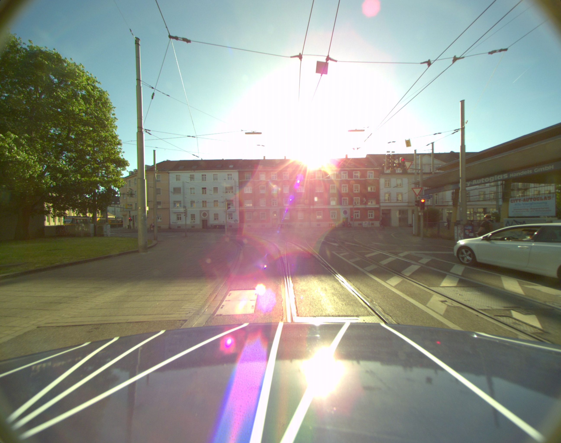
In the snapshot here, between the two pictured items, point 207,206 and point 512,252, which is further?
point 207,206

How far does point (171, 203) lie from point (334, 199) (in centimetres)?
4175

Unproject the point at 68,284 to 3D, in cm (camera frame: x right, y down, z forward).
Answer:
(-604, 171, 559)

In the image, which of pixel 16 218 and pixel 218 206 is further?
pixel 218 206

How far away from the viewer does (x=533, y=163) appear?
9895 mm

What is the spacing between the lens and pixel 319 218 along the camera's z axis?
50828 millimetres

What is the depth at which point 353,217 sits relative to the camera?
4900cm

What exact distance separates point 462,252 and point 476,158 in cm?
1009

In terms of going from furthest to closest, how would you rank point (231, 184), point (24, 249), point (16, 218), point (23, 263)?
point (231, 184) → point (16, 218) → point (24, 249) → point (23, 263)

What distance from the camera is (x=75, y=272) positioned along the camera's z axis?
268 inches

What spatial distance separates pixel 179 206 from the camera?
5016 cm

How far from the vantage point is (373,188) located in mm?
50038

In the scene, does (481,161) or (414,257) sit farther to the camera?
(481,161)

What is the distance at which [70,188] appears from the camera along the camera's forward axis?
15579 millimetres

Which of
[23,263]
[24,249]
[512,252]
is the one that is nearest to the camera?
[512,252]

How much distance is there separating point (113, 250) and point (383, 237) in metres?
20.8

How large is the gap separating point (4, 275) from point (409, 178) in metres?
62.1

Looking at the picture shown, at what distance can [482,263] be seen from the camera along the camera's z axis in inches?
239

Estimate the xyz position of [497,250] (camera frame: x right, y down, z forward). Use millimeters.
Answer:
(6165, 765, 5616)

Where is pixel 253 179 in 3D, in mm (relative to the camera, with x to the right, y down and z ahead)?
(-7094, -11337, 50419)

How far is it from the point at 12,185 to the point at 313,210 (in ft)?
150

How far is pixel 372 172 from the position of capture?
50.6 meters

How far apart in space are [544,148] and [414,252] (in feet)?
22.8
